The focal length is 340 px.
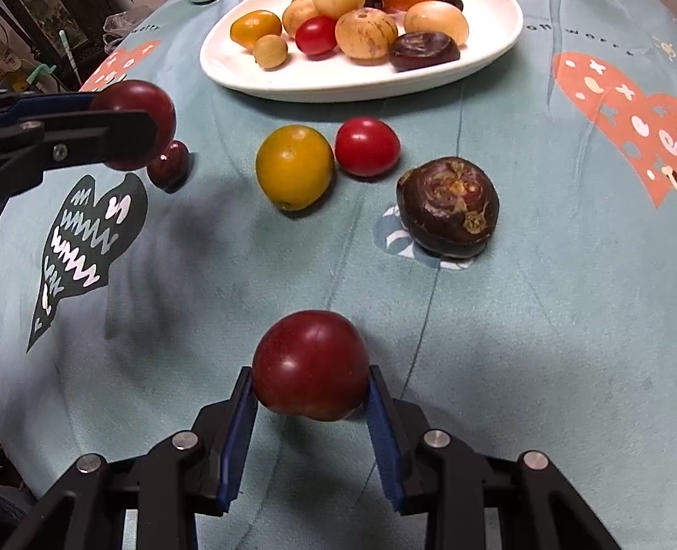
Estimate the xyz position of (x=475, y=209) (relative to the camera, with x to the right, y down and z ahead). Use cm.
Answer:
(5.5, -2.6, 12.7)

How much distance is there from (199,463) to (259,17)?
0.29 metres

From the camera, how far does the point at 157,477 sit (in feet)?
0.18

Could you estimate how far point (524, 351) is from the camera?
0.12 meters

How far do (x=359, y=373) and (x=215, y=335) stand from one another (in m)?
0.08

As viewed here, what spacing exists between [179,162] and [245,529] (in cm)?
20.7

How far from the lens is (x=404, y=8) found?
7.56 inches

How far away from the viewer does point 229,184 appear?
7.25 inches

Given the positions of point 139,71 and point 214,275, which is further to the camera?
point 139,71

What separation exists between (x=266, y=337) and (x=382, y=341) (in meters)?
0.05

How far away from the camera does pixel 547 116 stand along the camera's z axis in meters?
0.16

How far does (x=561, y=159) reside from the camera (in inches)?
5.82

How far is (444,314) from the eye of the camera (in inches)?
5.30

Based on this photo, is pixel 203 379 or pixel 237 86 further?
pixel 237 86

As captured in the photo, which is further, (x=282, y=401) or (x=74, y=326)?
(x=74, y=326)

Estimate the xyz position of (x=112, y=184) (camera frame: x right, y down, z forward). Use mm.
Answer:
(-173, -73, 214)

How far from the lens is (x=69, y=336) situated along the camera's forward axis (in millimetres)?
172
